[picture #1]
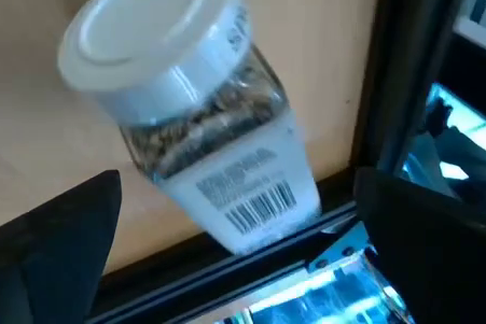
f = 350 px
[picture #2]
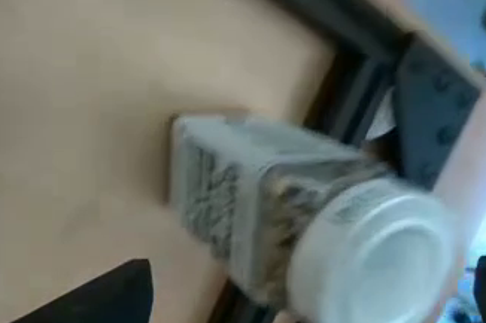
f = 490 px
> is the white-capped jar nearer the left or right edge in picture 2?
Right.
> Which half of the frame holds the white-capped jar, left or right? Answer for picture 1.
Left.
